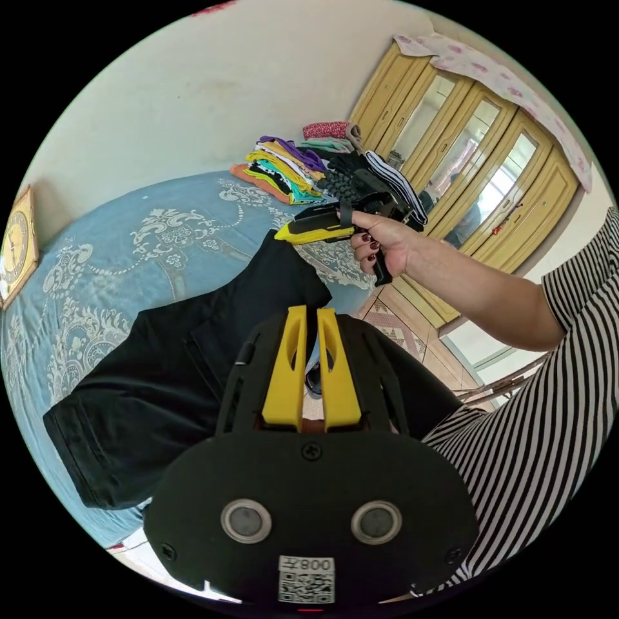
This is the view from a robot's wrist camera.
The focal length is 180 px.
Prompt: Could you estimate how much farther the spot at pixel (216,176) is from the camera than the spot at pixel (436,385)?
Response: 366 millimeters

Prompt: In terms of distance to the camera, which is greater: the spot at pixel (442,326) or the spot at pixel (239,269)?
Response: The spot at pixel (442,326)

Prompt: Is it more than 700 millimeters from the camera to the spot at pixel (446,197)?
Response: Yes

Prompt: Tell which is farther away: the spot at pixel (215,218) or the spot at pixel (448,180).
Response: The spot at pixel (448,180)

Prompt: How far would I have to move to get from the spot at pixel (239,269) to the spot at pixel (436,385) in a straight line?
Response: 511 millimeters

